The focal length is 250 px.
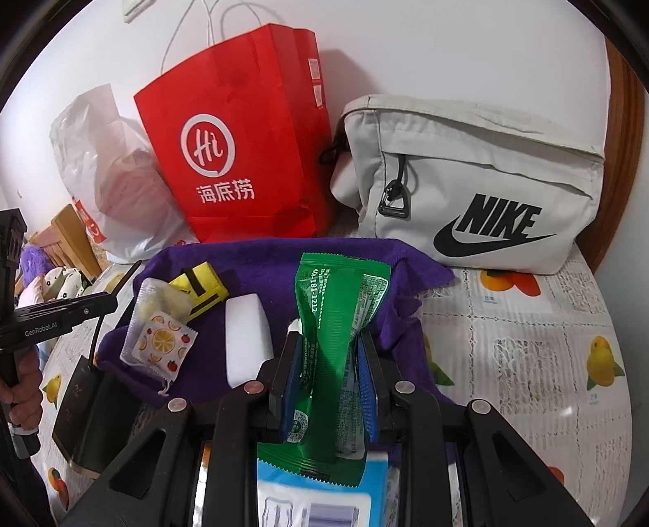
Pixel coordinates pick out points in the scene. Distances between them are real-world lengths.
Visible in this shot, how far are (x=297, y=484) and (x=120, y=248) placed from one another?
439 mm

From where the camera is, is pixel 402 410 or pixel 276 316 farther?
pixel 276 316

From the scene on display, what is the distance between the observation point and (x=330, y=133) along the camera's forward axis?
0.31m

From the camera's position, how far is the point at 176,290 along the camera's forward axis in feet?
0.82

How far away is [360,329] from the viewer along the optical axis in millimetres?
114

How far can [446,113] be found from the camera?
0.609ft

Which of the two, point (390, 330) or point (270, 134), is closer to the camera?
point (390, 330)

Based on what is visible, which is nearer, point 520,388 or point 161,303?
point 520,388

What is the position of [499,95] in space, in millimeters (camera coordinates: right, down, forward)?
(236, -235, 226)

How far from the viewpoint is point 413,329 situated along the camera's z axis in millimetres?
180

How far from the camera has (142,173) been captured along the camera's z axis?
316 millimetres

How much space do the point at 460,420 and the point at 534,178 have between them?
24.5 cm

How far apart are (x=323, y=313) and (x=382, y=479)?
0.313 ft

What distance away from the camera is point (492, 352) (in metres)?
0.18

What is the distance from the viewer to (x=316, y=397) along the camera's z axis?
9.5 cm

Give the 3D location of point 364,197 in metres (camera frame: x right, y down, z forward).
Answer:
(0.044, -0.074, 0.273)

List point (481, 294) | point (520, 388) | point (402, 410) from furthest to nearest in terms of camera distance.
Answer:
1. point (481, 294)
2. point (520, 388)
3. point (402, 410)

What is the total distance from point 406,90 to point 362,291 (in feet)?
0.98

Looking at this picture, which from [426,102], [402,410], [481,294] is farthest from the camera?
[481,294]

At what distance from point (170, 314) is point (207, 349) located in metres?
0.06

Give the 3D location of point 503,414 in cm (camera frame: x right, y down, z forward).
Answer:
(14.6, 12.1, 14.1)

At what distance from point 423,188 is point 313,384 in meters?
0.20

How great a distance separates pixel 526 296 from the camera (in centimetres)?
21.7
